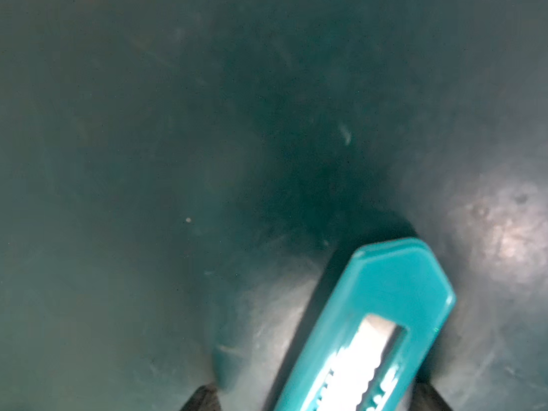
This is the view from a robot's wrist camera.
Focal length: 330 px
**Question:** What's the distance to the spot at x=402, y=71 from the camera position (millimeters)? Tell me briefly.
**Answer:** The depth of the spot at x=402, y=71 is 66 millimeters.

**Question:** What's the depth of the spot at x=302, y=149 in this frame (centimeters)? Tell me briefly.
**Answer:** From the lens, the spot at x=302, y=149 is about 7.4 centimeters away.

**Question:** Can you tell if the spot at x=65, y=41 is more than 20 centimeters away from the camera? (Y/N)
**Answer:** N

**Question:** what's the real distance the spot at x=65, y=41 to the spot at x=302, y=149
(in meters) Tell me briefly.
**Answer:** The spot at x=302, y=149 lies at a distance from the spot at x=65, y=41 of about 0.053 meters.

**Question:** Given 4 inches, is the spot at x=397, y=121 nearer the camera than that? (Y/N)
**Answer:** Y

